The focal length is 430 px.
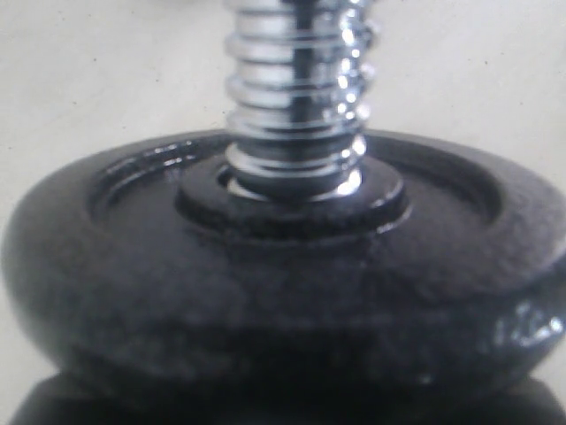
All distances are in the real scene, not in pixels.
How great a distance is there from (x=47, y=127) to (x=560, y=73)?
0.304 metres

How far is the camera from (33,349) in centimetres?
20.0

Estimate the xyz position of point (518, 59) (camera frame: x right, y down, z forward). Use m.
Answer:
(0.149, -0.084, 0.277)

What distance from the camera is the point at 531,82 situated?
0.277m

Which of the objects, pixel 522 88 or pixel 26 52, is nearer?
pixel 26 52

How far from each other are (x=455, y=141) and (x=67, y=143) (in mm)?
214

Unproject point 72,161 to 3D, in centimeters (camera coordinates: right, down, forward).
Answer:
(-10.1, -1.5, 21.4)

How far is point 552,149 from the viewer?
0.904 feet

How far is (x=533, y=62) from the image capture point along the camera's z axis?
279 millimetres

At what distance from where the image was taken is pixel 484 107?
0.879 ft

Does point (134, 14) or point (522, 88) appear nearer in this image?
point (134, 14)

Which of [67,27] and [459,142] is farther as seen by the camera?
[459,142]

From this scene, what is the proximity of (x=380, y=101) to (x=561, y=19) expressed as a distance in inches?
5.59

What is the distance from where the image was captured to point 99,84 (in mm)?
220

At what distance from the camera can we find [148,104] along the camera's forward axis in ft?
0.736

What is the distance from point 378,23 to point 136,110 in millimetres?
146

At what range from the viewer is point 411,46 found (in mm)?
260

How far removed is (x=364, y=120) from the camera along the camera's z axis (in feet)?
0.773

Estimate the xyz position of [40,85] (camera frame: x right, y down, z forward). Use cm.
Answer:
(-11.8, -5.2, 21.5)

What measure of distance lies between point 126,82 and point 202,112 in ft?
0.134

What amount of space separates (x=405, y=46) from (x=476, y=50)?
48mm
